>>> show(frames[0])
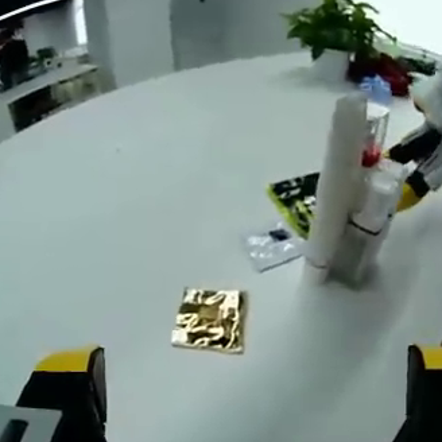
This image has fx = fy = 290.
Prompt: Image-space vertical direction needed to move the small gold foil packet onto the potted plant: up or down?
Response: up

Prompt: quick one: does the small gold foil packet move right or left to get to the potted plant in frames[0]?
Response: right

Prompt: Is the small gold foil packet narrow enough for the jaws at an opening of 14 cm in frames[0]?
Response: yes

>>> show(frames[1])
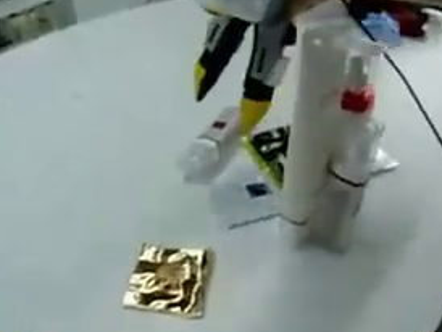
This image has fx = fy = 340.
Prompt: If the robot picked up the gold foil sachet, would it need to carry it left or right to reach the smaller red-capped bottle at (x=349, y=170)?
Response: right

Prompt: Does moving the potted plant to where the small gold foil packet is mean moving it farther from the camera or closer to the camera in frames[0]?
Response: closer

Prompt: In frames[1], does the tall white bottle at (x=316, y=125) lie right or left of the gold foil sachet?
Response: right

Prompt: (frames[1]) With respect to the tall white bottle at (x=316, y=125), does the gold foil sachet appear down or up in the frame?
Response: down

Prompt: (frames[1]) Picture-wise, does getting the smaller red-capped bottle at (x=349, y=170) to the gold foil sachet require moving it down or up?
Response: down

